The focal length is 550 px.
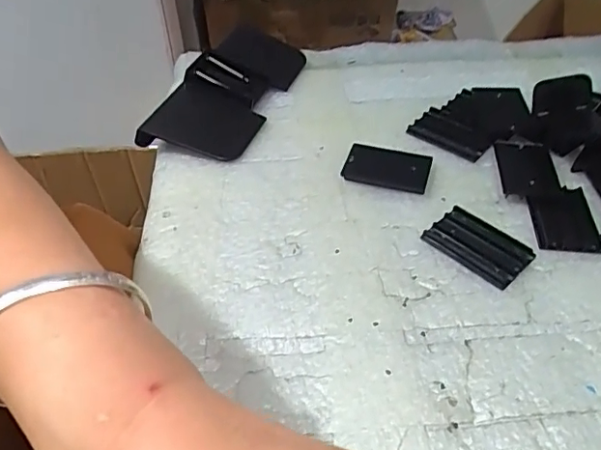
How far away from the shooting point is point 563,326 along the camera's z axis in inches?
10.98

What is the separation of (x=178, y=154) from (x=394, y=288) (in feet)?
0.597

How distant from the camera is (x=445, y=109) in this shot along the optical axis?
41.3 cm

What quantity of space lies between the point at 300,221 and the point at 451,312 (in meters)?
0.105

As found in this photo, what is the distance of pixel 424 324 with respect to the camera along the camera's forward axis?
0.924 feet

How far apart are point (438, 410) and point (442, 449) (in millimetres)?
17

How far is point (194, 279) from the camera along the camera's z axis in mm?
303

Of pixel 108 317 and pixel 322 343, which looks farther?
pixel 322 343

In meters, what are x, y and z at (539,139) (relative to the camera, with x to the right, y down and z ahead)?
(0.166, -0.059, 0.378)

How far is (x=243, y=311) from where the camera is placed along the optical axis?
28.9cm

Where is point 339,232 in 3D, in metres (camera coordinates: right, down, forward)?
(0.023, 0.004, 0.327)

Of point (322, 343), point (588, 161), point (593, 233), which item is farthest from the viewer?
point (588, 161)

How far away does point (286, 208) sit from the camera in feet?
1.123

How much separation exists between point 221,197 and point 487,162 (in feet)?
0.594

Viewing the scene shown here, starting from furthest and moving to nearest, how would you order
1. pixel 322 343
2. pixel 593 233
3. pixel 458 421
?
pixel 593 233, pixel 322 343, pixel 458 421

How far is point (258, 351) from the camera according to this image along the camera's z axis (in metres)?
0.274

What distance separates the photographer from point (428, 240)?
321mm

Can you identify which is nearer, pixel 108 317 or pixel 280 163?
pixel 108 317

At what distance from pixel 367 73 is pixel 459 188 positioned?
0.155 meters

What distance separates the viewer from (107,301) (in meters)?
0.156

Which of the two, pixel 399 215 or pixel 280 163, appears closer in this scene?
pixel 399 215

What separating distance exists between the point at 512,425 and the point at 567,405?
29mm

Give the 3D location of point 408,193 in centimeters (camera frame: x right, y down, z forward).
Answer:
(6.9, -2.0, 35.0)
